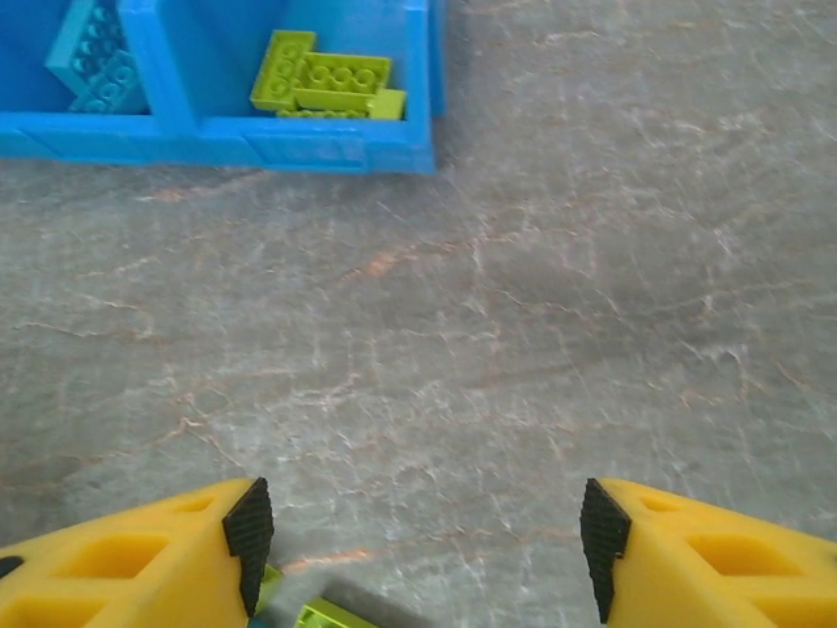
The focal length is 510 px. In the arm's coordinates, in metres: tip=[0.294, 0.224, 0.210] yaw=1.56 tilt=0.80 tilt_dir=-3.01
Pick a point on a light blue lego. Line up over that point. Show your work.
Light blue lego: pixel (92, 35)
Going straight down, the gripper lands at: (476, 493)
Error right in the picture ≈ -0.272 m
Error up in the picture ≈ 0.321 m
Picture right, in the arm's axes = (cos(yaw), sin(yaw)) = (cos(1.56), sin(1.56)) = (0.011, 1.000)
Picture up, in the arm's axes = (-sin(yaw), cos(yaw)) = (-1.000, 0.011)
Move = error right · picture right + error up · picture up = -0.272 · (0.011, 1.000) + 0.321 · (-1.000, 0.011) = (-0.324, -0.268) m
New position = tip + move = (0.294, 0.224) + (-0.324, -0.268) = (-0.030, -0.044) m
Distance to move = √((-0.324)² + (-0.268)²) = 0.420 m
Lined up before the move (within 0.02 m)? 0.420 ≥ 0.02, so no
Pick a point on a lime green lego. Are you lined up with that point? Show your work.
Lime green lego: pixel (271, 94)
Going straight down, the gripper lands at: (476, 493)
Error right in the picture ≈ -0.133 m
Error up in the picture ≈ 0.263 m
Picture right, in the arm's axes = (cos(yaw), sin(yaw)) = (cos(1.56), sin(1.56)) = (0.011, 1.000)
Picture up, in the arm's axes = (-sin(yaw), cos(yaw)) = (-1.000, 0.011)
Move = error right · picture right + error up · picture up = -0.133 · (0.011, 1.000) + 0.263 · (-1.000, 0.011) = (-0.264, -0.130) m
New position = tip + move = (0.294, 0.224) + (-0.264, -0.130) = (0.030, 0.094) m
Distance to move = √((-0.264)² + (-0.130)²) = 0.294 m
Lined up (within 0.02 m)? 0.294 ≥ 0.02, so no
